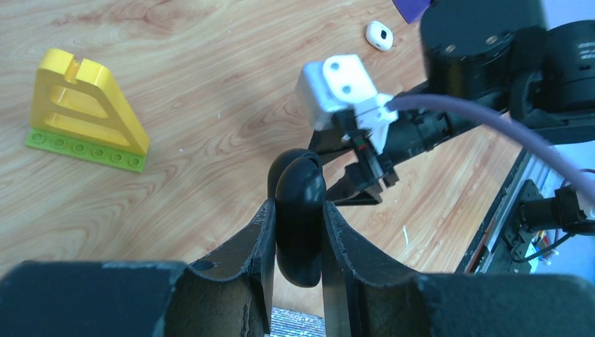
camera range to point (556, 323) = 3 centimetres
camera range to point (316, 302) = 37 centimetres
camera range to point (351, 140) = 25 centimetres
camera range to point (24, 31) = 30 centimetres
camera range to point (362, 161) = 24 centimetres
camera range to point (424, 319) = 4 centimetres
